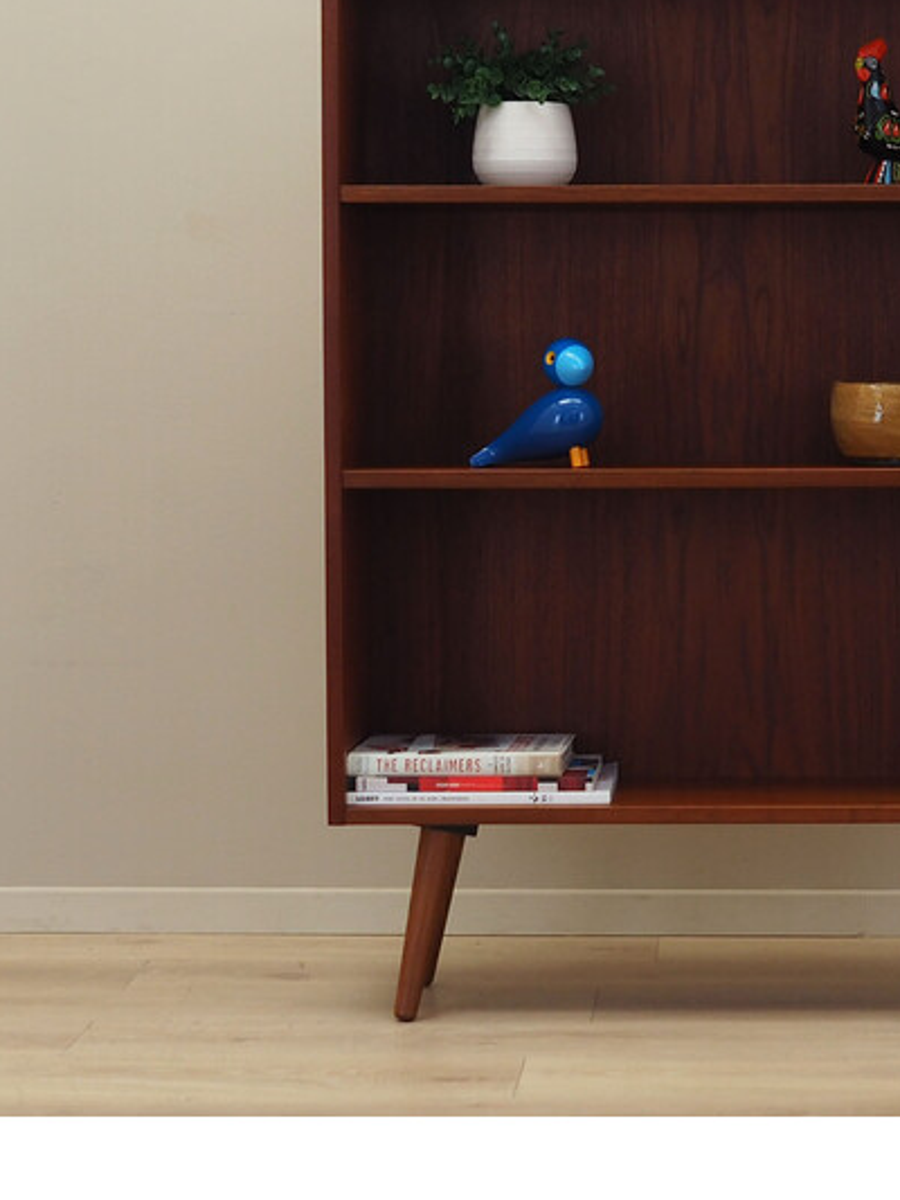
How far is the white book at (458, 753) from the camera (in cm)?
294.9
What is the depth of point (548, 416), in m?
3.01
